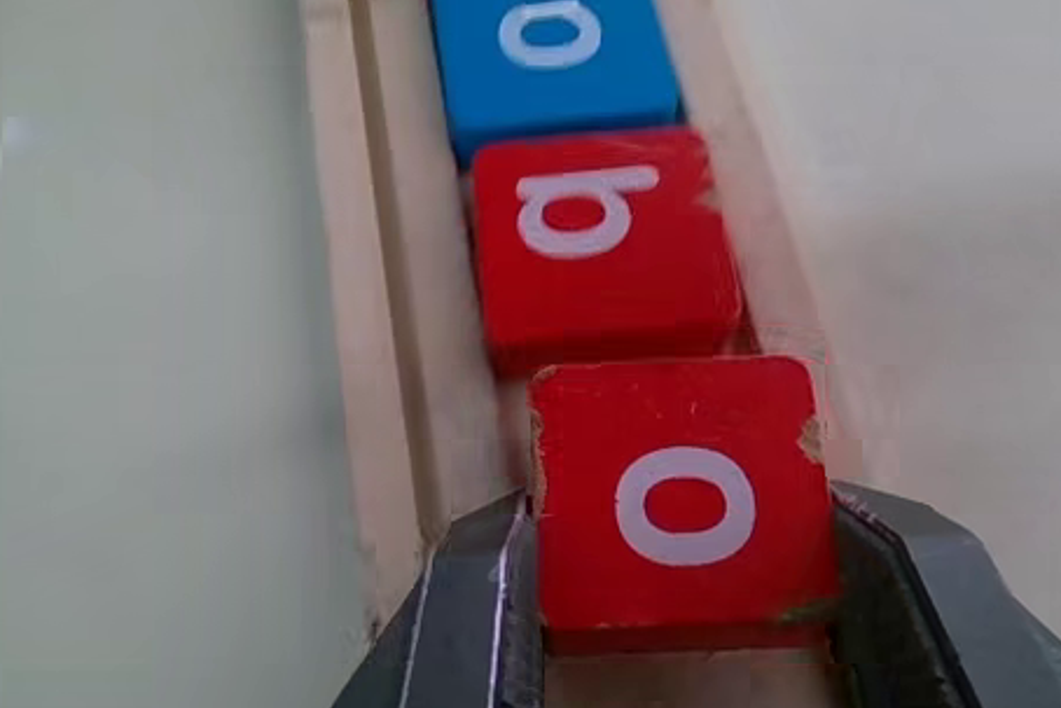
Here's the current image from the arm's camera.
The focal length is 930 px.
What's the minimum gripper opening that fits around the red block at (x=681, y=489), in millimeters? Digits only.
30
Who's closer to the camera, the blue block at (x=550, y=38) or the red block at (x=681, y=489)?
red block
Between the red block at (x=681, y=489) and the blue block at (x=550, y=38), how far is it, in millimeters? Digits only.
73
